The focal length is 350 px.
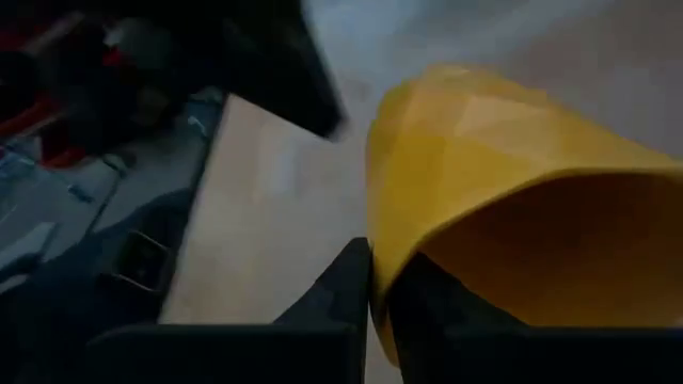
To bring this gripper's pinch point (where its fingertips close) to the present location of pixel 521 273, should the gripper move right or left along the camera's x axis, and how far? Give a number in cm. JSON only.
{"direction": "right", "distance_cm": 5.0}

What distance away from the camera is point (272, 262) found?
249 mm

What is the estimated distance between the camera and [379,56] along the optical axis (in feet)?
1.22

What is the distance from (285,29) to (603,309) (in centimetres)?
15.0

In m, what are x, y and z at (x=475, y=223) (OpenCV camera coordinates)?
(0.049, 0.011, 0.128)

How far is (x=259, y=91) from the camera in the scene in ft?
0.50

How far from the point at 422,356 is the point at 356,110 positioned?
0.28 metres

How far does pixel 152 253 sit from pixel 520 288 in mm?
303

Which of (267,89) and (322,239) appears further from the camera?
(322,239)

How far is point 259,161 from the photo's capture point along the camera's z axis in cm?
35.1

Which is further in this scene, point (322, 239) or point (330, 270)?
point (322, 239)

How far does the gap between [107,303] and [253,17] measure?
26.8 cm

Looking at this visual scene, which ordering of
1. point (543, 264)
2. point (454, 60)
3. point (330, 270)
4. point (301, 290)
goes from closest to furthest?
point (330, 270), point (543, 264), point (301, 290), point (454, 60)

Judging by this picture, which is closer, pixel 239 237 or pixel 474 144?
pixel 474 144

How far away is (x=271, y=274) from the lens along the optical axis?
24.3cm

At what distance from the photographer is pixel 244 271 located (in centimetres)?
25.8

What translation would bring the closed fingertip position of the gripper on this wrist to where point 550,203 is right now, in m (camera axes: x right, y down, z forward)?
(0.062, -0.015, 0.011)

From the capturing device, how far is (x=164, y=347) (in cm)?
3.4

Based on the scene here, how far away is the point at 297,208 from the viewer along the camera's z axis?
0.28m

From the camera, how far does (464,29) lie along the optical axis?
0.33 meters

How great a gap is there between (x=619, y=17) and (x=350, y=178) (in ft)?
0.73

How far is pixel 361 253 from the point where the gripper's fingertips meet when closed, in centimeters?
2.0

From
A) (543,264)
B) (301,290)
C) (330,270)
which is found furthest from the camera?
(301,290)

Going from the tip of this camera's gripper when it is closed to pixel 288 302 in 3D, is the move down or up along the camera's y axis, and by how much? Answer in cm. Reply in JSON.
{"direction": "down", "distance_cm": 5.1}

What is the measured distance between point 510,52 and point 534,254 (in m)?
0.22

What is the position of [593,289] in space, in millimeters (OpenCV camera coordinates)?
(77, 30, 105)

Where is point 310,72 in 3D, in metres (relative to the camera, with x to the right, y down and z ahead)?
(-0.014, -0.052, 0.148)
